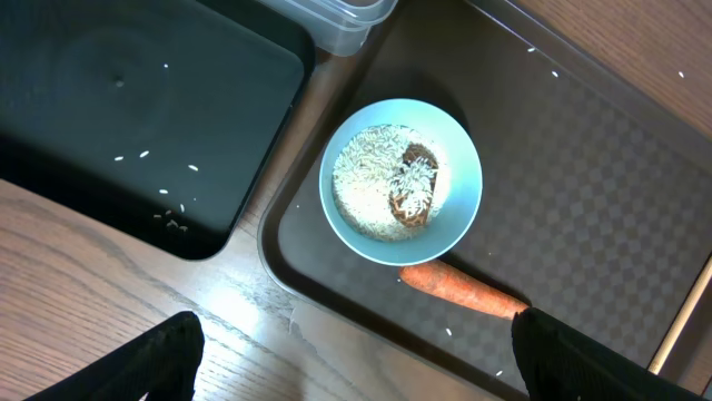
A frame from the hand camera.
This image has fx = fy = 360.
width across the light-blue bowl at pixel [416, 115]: 121 millimetres.
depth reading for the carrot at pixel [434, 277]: 286 millimetres.
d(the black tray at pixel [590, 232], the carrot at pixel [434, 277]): 165 millimetres.
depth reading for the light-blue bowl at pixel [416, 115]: 280 millimetres.
